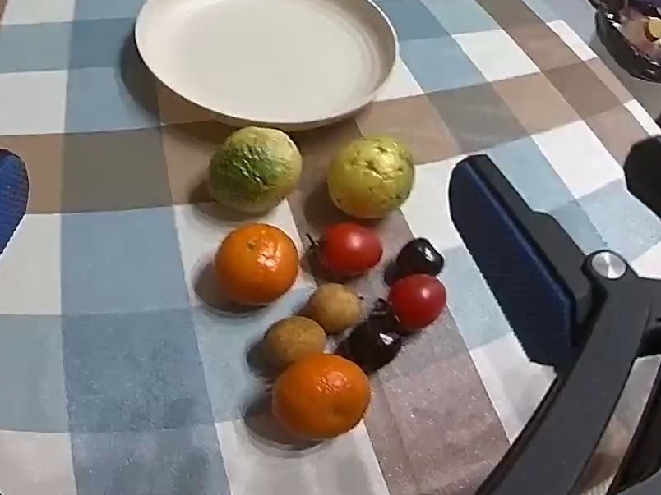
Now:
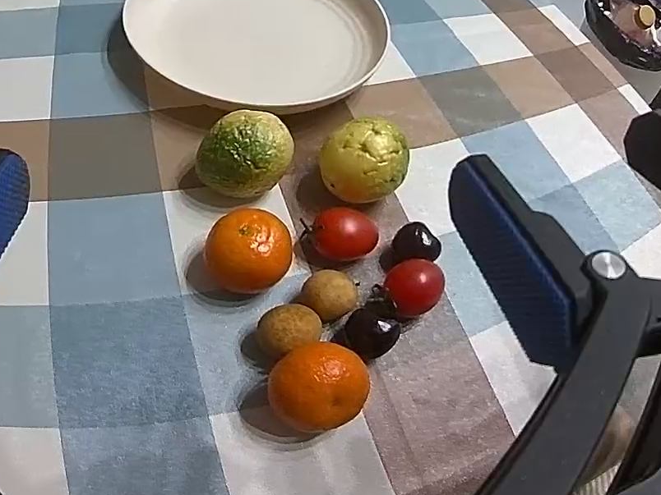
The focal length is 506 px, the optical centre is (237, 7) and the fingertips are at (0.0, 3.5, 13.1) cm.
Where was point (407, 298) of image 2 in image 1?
[409, 312]
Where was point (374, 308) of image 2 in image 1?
[377, 321]
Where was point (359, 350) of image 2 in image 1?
[361, 361]
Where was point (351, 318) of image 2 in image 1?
[354, 330]
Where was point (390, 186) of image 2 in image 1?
[395, 202]
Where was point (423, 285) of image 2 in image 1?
[425, 299]
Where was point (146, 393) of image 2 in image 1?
[154, 400]
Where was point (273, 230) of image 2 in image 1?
[280, 244]
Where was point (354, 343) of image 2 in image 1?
[356, 355]
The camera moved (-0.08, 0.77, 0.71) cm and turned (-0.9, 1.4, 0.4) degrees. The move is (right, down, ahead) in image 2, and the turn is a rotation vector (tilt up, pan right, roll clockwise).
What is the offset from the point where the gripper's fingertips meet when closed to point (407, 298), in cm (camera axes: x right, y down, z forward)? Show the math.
In image 1: (409, 312)
Lens distortion: too large to triangulate
Estimated depth ≈ 22.0 cm
Right of the camera ≈ 8.8 cm
Down from the camera ≈ 15.2 cm
Offset = (right, down, depth) - fingertips = (8.8, 15.2, 22.0) - (0.0, 3.5, 13.1) = (8.8, 11.7, 8.9) cm
Between the fingers? no
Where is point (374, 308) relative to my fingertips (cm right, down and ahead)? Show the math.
In image 1: (377, 321)
Lens distortion: too large to triangulate
Estimated depth ≈ 22.0 cm
Right of the camera ≈ 7.1 cm
Down from the camera ≈ 15.6 cm
Offset = (right, down, depth) - fingertips = (7.1, 15.6, 22.0) - (0.0, 3.5, 13.1) = (7.1, 12.1, 8.9) cm
Between the fingers? no
